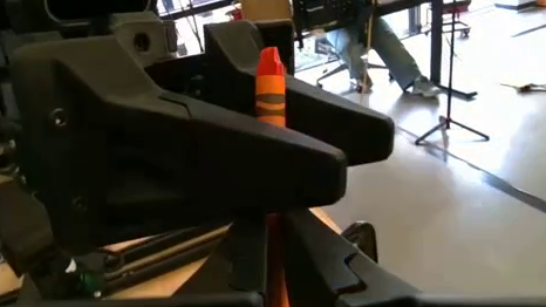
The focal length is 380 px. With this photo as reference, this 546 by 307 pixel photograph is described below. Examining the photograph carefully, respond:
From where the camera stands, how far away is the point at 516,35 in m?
3.869

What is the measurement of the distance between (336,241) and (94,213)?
2.53 inches

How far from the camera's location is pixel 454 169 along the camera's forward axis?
2177 mm

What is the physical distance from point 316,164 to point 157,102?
42 millimetres

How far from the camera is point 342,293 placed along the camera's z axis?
0.198 ft

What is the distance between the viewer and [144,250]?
1.918ft

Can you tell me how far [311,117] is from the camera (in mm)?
111

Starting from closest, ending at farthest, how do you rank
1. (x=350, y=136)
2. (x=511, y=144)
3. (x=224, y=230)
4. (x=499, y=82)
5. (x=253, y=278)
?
1. (x=253, y=278)
2. (x=350, y=136)
3. (x=224, y=230)
4. (x=511, y=144)
5. (x=499, y=82)

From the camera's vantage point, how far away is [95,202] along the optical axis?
3.87 inches

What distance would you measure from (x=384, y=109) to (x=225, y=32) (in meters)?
2.980

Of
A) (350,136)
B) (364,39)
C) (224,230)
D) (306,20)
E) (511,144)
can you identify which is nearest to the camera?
(350,136)

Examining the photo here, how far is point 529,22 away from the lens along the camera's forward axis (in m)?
4.127

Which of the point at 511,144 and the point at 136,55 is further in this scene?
the point at 511,144

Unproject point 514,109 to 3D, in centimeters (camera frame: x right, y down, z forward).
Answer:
(159.4, -29.1, 261.6)

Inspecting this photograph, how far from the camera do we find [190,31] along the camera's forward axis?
328.8cm

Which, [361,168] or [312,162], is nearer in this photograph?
[312,162]

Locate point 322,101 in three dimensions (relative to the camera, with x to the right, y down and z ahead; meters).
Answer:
(0.014, -0.015, 0.108)

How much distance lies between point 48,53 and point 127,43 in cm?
5.0

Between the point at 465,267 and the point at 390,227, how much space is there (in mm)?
365

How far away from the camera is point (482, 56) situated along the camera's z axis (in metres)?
3.533

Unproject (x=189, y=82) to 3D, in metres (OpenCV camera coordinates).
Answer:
(-0.033, -0.027, 0.145)

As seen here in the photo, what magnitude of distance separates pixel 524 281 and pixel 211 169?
1755 millimetres

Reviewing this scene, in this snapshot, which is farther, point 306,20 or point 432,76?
point 432,76
